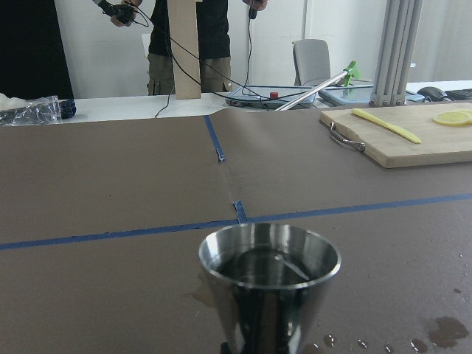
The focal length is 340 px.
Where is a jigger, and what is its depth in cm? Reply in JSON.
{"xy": [269, 272], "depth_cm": 19.2}
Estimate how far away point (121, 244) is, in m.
0.322
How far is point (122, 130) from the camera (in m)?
0.622
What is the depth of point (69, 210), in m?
0.379
